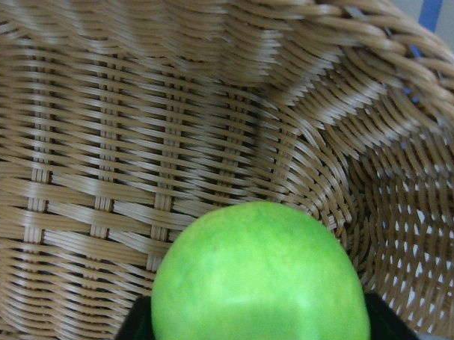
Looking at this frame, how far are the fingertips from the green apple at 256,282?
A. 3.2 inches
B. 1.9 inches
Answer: B.
